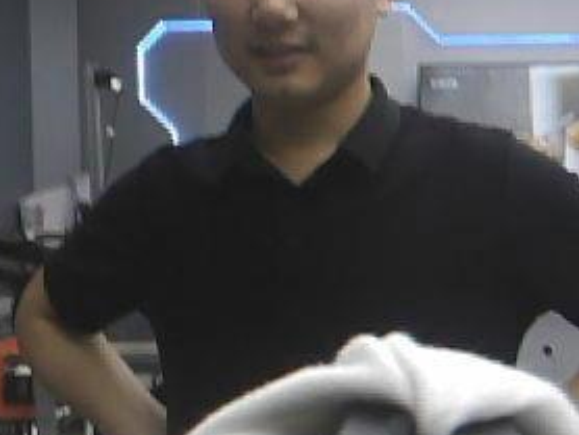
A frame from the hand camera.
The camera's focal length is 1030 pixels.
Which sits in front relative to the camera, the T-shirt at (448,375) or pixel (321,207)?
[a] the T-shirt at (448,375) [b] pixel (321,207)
a
